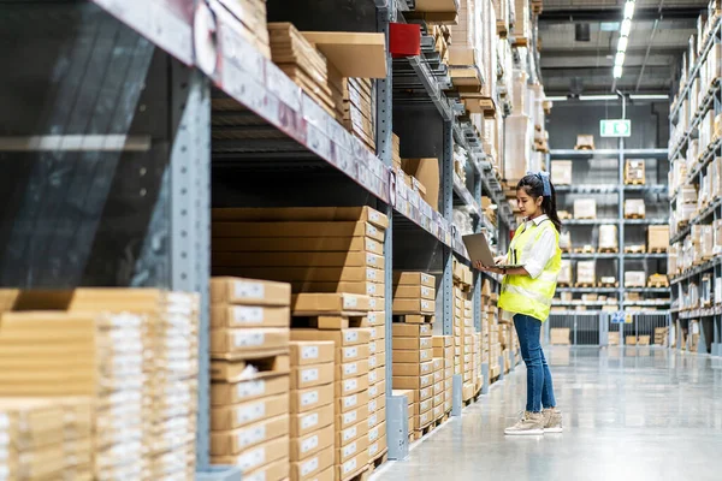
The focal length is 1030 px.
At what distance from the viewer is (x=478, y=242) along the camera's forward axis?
6.92 metres

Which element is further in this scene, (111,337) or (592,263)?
(592,263)

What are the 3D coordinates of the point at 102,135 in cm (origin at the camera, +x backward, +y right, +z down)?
(-270, -68, -28)

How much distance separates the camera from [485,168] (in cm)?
1129

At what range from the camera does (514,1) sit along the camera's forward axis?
13.1 meters

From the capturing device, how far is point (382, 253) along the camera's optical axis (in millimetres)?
4961

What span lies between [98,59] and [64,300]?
2.12 ft

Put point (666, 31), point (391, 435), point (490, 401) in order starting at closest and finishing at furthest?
point (391, 435), point (490, 401), point (666, 31)

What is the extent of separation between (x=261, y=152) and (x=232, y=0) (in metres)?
1.44

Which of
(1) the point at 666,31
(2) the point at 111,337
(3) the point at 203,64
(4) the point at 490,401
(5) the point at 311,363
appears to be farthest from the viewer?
(1) the point at 666,31

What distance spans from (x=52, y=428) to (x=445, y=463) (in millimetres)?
3678

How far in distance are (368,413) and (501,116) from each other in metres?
7.97

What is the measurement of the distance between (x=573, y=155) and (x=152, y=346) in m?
27.8

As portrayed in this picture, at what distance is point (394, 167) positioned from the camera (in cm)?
567

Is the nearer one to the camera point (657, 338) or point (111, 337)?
point (111, 337)

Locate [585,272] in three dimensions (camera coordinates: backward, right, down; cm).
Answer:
(-2755, 600, 85)

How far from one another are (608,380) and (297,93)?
9.81m

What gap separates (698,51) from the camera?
21.5m

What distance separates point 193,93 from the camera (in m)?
2.43

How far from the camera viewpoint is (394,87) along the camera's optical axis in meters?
7.33

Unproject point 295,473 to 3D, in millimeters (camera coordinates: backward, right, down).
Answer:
(-3443, -219, 778)

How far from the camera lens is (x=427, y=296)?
658cm

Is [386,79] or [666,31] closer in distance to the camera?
[386,79]
